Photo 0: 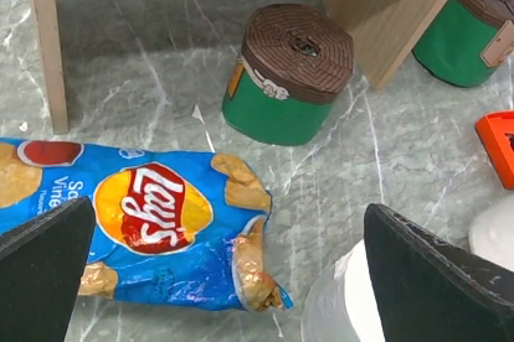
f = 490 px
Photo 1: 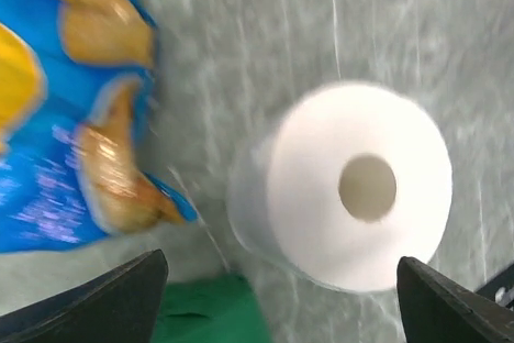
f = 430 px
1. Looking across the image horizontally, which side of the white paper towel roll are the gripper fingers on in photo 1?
left
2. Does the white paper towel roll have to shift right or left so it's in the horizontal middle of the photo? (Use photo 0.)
left
